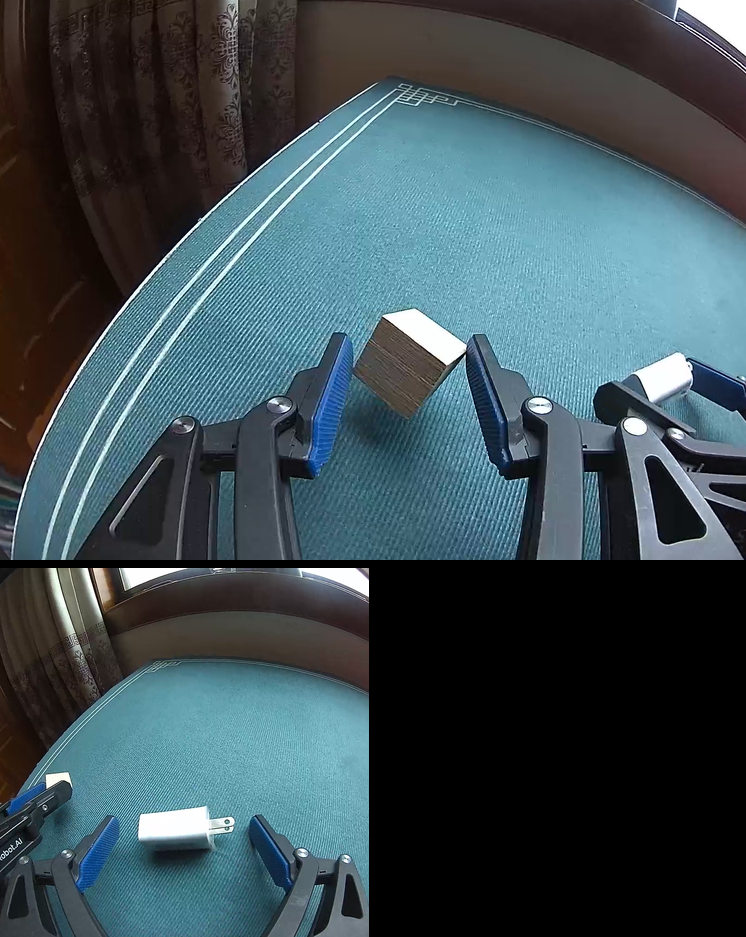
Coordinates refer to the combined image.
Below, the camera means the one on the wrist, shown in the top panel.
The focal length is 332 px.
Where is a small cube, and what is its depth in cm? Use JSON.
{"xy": [409, 369], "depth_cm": 11.5}
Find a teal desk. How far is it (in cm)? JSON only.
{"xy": [514, 224], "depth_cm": 23.1}
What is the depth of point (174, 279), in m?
0.156
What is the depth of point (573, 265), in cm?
20.9
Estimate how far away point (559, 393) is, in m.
0.144
